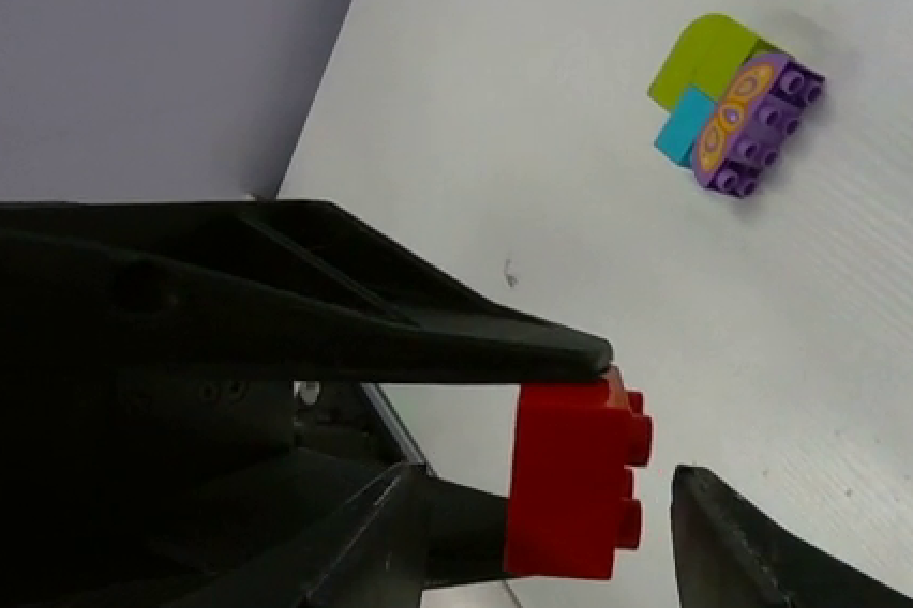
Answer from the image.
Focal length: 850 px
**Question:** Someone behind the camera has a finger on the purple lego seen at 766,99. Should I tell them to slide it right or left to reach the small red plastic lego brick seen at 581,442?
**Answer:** Left

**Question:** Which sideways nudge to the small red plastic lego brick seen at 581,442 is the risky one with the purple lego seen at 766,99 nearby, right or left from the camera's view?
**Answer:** Right

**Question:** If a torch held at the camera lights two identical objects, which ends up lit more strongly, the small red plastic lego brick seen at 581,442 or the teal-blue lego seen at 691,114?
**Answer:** The small red plastic lego brick

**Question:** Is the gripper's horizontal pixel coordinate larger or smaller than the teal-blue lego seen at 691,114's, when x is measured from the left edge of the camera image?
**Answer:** Smaller

